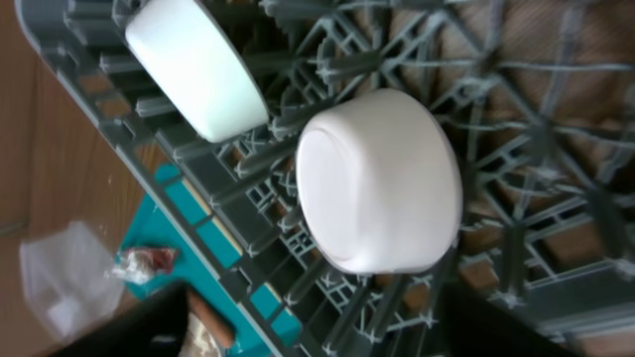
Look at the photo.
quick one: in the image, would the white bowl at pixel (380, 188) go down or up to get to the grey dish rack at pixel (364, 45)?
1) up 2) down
1)
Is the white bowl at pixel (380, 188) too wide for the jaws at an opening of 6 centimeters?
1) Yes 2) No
1)
